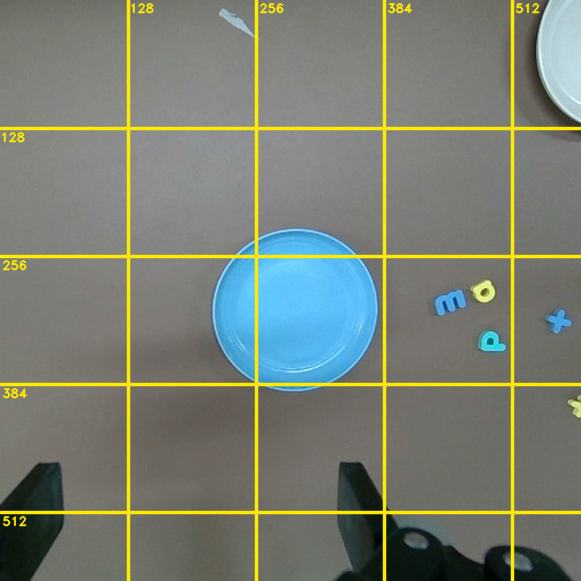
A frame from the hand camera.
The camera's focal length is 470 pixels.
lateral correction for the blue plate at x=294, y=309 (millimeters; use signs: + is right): +88
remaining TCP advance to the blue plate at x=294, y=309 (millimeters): 417
